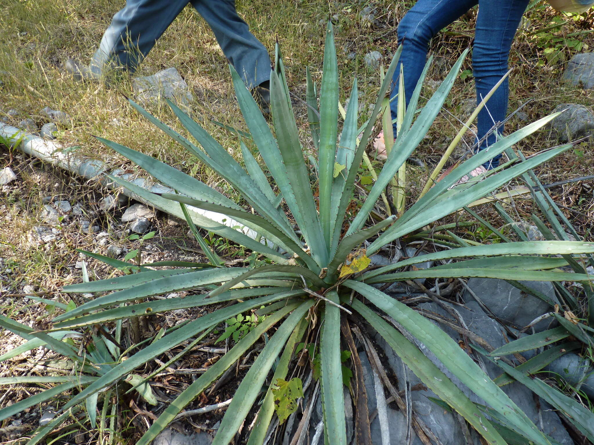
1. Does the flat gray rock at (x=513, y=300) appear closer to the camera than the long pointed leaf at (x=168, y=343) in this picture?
nope
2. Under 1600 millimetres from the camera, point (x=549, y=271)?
yep
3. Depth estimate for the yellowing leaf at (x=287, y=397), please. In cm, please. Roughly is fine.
107 centimetres
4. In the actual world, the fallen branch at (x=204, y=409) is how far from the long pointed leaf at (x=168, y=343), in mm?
239 millimetres
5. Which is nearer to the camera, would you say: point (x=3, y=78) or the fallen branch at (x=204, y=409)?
the fallen branch at (x=204, y=409)
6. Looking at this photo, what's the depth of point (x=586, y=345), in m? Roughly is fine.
1.19 metres
